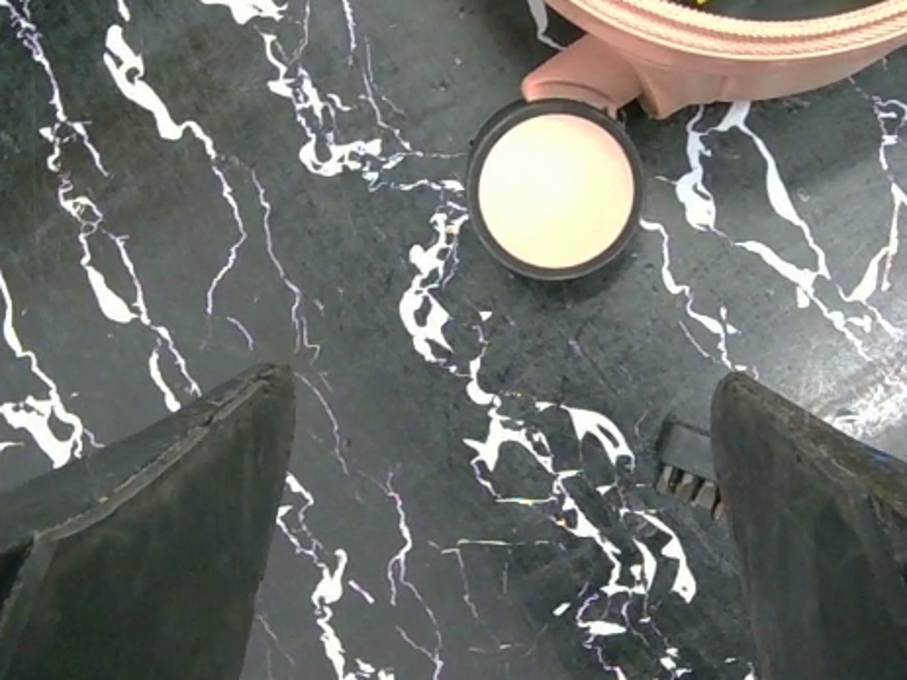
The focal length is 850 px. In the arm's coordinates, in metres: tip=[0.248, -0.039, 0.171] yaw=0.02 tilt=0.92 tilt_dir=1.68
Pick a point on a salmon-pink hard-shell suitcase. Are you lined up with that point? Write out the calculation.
Salmon-pink hard-shell suitcase: at (668, 55)
Spot straight below the gripper: (556, 350)
Error right in the image ≈ 0.034 m
Error up in the image ≈ 0.072 m
Image right, in the arm's axes = (cos(yaw), sin(yaw)) = (cos(0.02), sin(0.02)) = (1.000, 0.020)
Image up, in the arm's axes = (-sin(yaw), cos(yaw)) = (-0.020, 1.000)
Move = error right × image right + error up × image up = 0.034 × (1.000, 0.020) + 0.072 × (-0.020, 1.000) = (0.033, 0.073) m
Goal = tip + move = (0.248, -0.039) + (0.033, 0.073) = (0.281, 0.034) m
Distance to move = √(0.033² + 0.073²) = 0.080 m
Lined up (within 0.02 m)? 0.080 ≥ 0.02, so no
